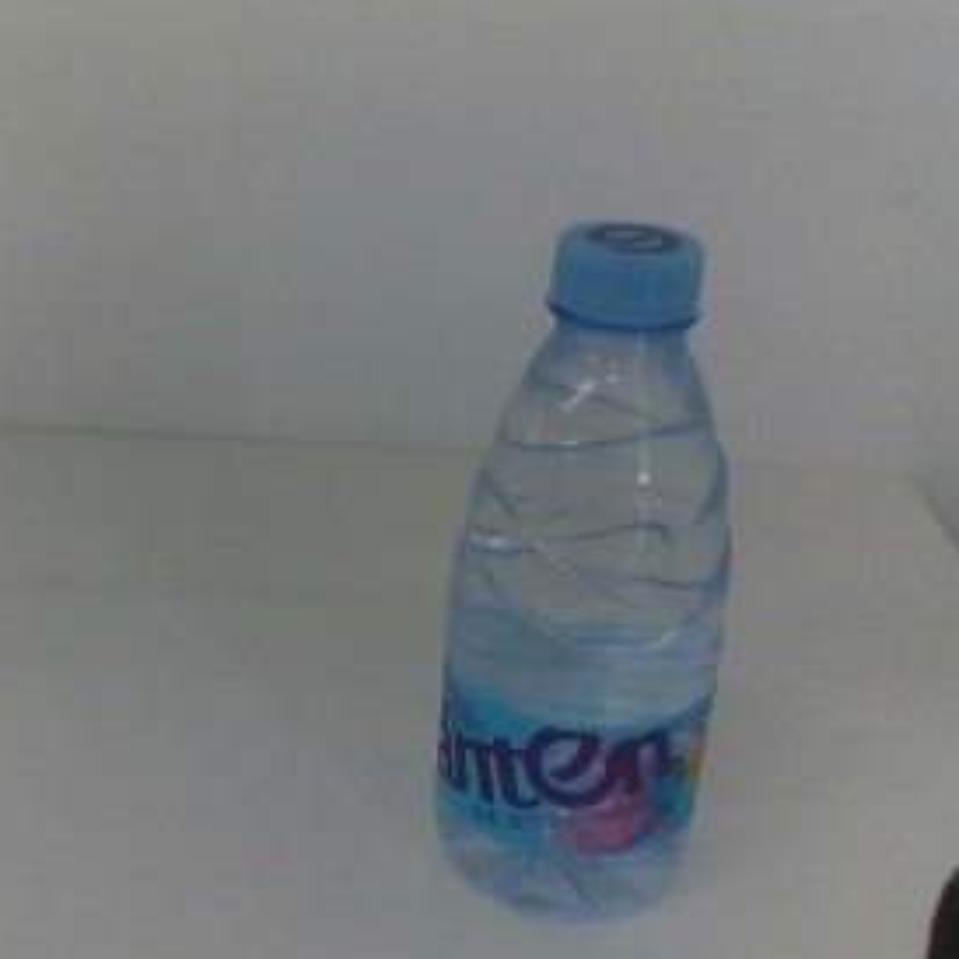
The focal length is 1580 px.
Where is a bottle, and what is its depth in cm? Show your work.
Pixel: (589, 551)
Edge pixels: (557, 916), (623, 226)
Span in the image = sqrt((623 - 557)^2 + (916 - 226)^2) = 693 px
Real span ≈ 16.7 cm
Distance = focal length * real span / span in the image = 1580 * 16.7 / 693 = 38.1 cm
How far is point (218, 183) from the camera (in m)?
0.599
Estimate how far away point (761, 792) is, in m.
0.454
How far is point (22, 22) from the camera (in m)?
0.571
